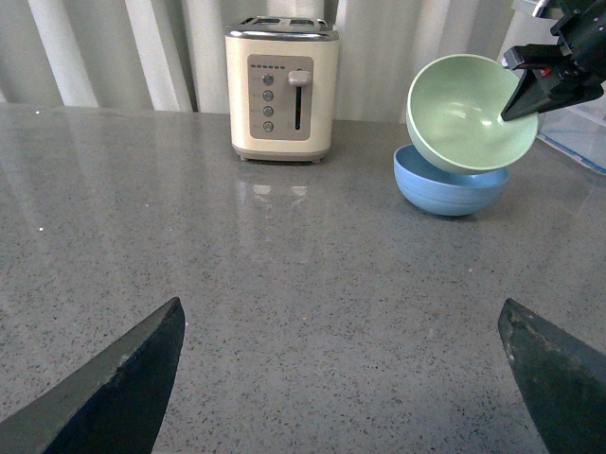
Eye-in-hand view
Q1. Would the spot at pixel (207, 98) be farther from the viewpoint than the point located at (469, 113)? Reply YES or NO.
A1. YES

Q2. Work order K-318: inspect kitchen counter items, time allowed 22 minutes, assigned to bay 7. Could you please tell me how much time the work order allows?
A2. The work order allows 22 minutes.

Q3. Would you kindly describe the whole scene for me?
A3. A cream toaster stands at the back of a speckled grey surface, with pale curtains behind it. To the right, a dark gripper is at a light green cup-like object tilted above a blue bowl. Two dark gripper fingers also reach in from the lower corners of the view.

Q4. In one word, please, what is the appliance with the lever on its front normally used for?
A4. Toasting

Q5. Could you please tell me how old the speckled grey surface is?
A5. I'm sorry, but I can't tell the age of the surface from this photo.

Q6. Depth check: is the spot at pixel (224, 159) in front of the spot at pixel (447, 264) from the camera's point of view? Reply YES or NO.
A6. NO

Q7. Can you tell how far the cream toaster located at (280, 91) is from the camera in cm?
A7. 49.6

